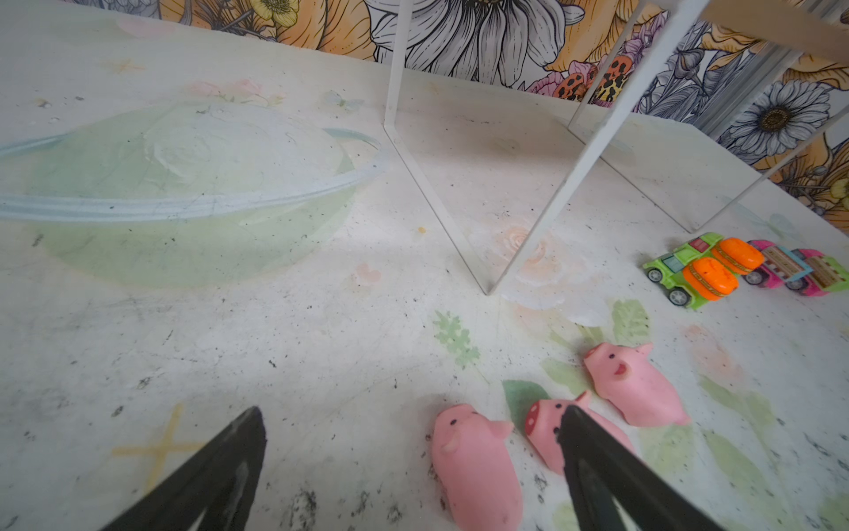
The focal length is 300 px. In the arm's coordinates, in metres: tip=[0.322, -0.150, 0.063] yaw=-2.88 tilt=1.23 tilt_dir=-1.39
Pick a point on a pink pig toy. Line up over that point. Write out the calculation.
Pink pig toy: at (473, 465)
Going straight down, the gripper lands at: (384, 465)
Offset right in the image: about 0.031 m
Offset up in the image: about -0.003 m
Image right, in the arm's axes = (cos(yaw), sin(yaw)) = (cos(-2.88), sin(-2.88)) = (-0.966, -0.259)
Image up, in the arm's axes = (-sin(yaw), cos(yaw)) = (0.259, -0.966)
Move = offset right * image right + offset up * image up = 0.031 * (-0.966, -0.259) + (-0.003) * (0.259, -0.966) = (-0.031, -0.005) m
Goal = tip + move = (0.322, -0.150) + (-0.031, -0.005) = (0.291, -0.155) m
Distance to move = sqrt((-0.031)^2 + (-0.005)^2) = 0.031 m
Lined up before moving (within 0.02 m)? 0.031 >= 0.02, so no
